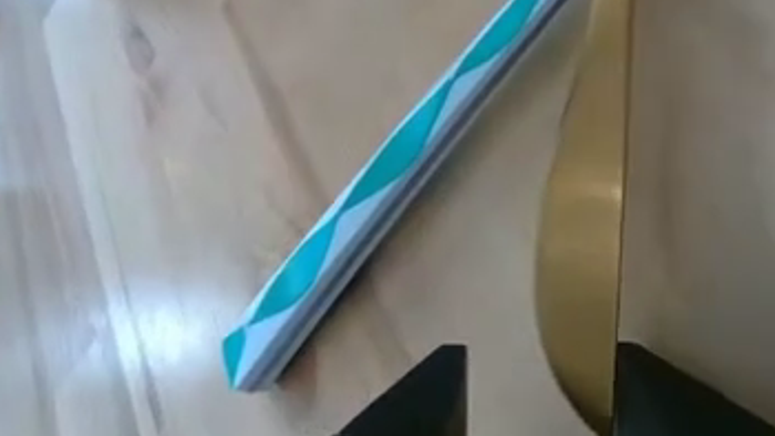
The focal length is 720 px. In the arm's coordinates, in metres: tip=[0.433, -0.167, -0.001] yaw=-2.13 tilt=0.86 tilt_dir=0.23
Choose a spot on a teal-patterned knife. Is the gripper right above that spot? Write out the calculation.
Teal-patterned knife: at (302, 291)
Where the gripper would land: (547, 381)
Offset right in the picture: about -0.047 m
Offset up in the picture: about 0.017 m
Picture right, in the arm's axes = (cos(yaw), sin(yaw)) = (cos(-2.13), sin(-2.13)) = (-0.531, -0.848)
Picture up, in the arm's axes = (-sin(yaw), cos(yaw)) = (0.848, -0.531)
Move = offset right * picture right + offset up * picture up = -0.047 * (-0.531, -0.848) + 0.017 * (0.848, -0.531) = (0.039, 0.031) m
New position = tip + move = (0.433, -0.167) + (0.039, 0.031) = (0.472, -0.136) m
Distance to move = sqrt(0.039^2 + 0.031^2) = 0.050 m
Lined up (within 0.02 m)? 0.050 >= 0.02, so no
